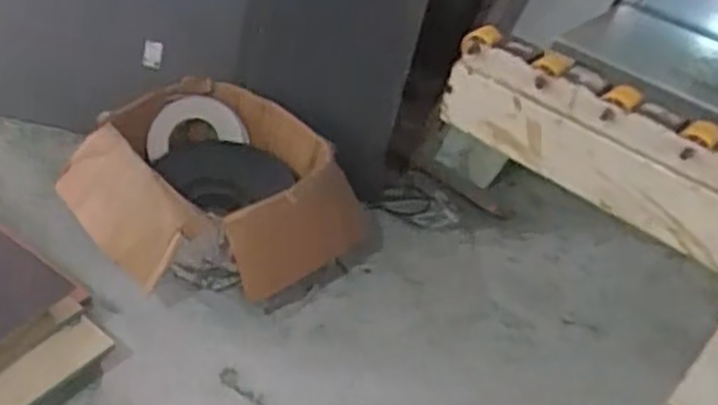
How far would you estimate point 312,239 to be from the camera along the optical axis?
1.607m

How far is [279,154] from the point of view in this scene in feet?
6.177

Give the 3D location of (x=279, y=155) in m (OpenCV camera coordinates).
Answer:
(-0.197, -0.114, 1.883)

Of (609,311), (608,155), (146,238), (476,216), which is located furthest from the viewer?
(476,216)

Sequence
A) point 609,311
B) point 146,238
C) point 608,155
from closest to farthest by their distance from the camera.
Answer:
point 608,155
point 146,238
point 609,311

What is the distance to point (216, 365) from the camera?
4.923 ft

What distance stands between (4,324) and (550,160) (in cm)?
104.4

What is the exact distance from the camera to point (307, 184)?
1641 mm

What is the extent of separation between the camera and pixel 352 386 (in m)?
1.538

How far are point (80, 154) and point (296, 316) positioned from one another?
0.599 metres

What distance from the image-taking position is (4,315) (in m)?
1.333

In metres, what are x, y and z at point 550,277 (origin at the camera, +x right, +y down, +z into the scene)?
(0.419, 0.172, 1.886)

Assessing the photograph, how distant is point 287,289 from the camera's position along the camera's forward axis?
164.7 cm

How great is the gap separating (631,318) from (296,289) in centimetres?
70.5

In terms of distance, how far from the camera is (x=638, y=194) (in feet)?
2.195

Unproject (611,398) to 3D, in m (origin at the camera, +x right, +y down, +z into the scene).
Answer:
(0.467, 0.375, 1.607)

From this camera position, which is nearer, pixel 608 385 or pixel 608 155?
pixel 608 155

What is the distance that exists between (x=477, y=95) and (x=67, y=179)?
118.9cm

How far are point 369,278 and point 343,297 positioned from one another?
0.087 m

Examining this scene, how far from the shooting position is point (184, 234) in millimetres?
1538

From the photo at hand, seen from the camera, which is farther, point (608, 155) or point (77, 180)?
point (77, 180)

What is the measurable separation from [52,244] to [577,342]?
1.145 metres

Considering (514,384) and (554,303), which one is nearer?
(514,384)
